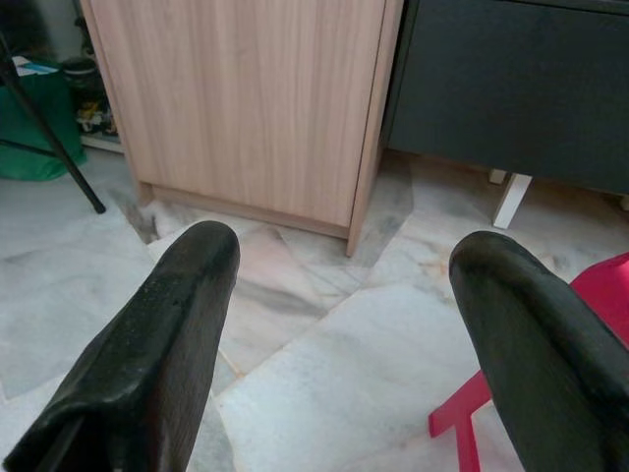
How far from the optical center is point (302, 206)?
896 mm

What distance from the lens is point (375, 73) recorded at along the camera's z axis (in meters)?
0.675

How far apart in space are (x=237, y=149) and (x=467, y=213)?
26.25 inches

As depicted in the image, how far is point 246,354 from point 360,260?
1.158 ft

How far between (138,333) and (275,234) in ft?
3.067

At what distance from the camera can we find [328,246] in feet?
3.209

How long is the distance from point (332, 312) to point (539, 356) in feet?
2.535

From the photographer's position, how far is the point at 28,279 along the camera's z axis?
0.830 metres

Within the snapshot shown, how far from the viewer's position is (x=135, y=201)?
1.049m

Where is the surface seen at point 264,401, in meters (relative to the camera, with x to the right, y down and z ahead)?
(-0.089, 0.281, 0.676)

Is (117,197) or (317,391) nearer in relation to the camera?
(317,391)

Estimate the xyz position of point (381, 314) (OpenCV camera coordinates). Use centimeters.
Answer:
(13.5, 16.3, 83.4)

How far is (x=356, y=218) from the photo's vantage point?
2.884ft

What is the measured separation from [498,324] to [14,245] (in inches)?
42.79

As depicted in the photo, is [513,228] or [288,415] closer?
[288,415]

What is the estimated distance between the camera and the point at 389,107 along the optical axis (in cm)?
86.9

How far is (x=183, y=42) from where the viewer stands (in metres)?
0.725

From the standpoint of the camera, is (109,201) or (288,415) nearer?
(288,415)

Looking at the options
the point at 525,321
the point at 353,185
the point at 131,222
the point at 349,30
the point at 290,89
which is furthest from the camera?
the point at 131,222

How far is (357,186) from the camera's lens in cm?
82.7

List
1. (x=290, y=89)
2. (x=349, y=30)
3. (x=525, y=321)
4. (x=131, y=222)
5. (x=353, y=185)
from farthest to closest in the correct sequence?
(x=131, y=222) > (x=353, y=185) > (x=290, y=89) > (x=349, y=30) > (x=525, y=321)

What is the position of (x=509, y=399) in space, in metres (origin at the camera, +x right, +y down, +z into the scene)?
(0.039, 0.033, 0.080)

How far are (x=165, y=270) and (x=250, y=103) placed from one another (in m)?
0.750
